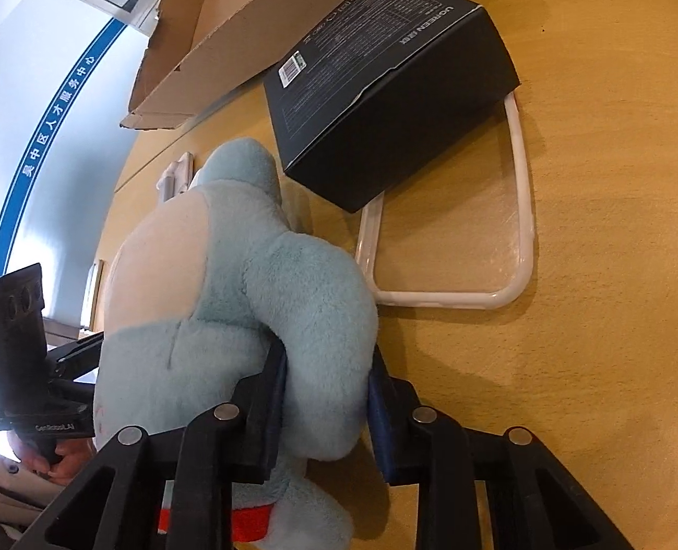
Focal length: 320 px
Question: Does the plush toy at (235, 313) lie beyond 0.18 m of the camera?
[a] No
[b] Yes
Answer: [a]

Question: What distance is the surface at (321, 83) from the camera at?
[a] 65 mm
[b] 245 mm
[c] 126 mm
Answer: [c]

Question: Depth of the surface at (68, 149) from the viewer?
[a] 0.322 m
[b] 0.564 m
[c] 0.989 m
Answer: [c]

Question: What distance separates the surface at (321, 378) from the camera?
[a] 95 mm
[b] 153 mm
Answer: [a]

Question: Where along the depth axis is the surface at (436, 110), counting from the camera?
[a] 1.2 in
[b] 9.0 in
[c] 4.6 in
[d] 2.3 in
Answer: [c]

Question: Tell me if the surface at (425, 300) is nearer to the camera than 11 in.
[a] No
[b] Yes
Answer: [b]

